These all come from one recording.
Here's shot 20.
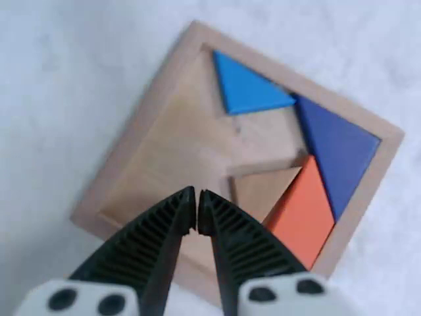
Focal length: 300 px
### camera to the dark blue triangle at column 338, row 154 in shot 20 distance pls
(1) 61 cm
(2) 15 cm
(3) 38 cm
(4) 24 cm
(2) 15 cm

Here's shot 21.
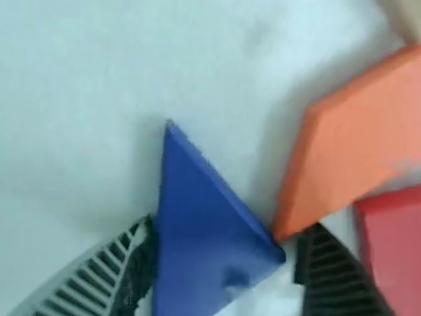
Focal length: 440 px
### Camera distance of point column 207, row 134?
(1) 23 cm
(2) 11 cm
(2) 11 cm

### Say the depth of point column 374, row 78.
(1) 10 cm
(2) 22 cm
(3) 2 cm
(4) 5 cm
(1) 10 cm

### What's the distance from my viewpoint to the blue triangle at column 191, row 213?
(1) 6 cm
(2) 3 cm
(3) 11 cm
(3) 11 cm

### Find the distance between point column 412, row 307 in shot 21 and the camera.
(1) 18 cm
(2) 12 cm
(2) 12 cm

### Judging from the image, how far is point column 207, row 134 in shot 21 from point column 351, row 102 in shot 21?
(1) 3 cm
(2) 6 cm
(1) 3 cm

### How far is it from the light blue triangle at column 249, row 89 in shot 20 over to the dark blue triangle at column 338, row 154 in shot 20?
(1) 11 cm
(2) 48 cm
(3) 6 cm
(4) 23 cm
(3) 6 cm

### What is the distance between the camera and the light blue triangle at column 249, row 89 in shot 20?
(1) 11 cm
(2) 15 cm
(2) 15 cm

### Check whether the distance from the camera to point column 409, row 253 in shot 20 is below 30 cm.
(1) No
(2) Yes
(2) Yes

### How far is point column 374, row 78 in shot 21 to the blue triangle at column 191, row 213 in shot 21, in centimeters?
5 cm

